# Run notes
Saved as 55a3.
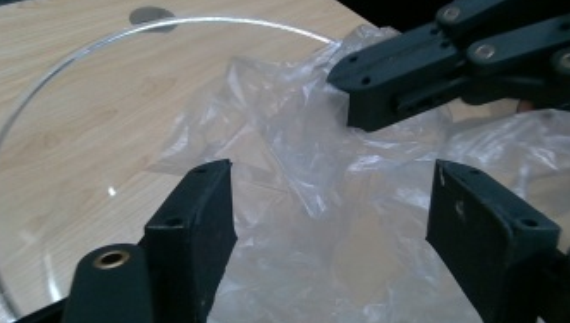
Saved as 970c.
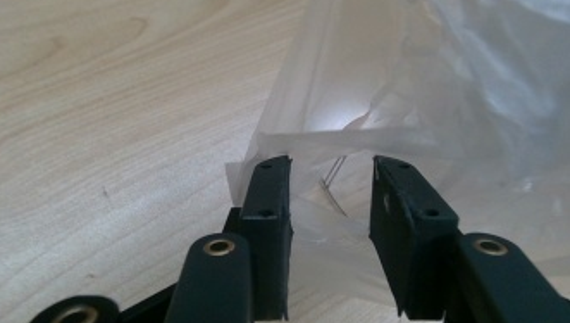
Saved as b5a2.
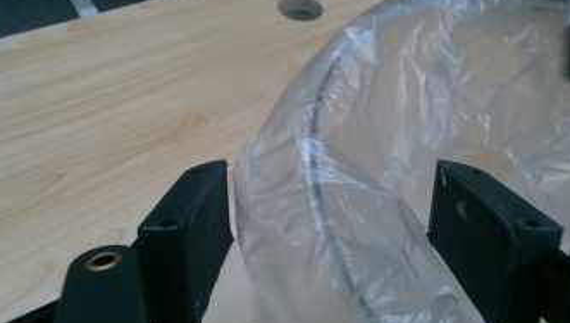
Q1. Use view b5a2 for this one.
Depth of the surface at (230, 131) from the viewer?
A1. 29.9 cm

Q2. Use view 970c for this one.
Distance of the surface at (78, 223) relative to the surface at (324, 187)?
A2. 10.6 cm

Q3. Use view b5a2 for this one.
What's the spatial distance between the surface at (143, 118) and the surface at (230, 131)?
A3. 6.9 cm

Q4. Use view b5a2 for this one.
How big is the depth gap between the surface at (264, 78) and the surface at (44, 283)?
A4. 12.1 cm

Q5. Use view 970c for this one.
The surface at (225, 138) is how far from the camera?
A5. 18.2 cm

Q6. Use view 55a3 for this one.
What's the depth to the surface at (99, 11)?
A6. 40.9 cm

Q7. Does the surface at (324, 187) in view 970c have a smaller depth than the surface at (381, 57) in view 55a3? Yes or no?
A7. no

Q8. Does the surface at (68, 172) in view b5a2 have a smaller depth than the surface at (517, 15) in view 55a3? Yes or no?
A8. no

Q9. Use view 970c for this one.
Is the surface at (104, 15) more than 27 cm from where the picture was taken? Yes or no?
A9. no

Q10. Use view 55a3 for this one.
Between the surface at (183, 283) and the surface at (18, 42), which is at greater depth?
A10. the surface at (18, 42)

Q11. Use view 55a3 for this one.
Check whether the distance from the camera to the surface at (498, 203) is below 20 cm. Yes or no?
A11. yes

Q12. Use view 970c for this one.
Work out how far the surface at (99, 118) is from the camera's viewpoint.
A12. 17.3 cm

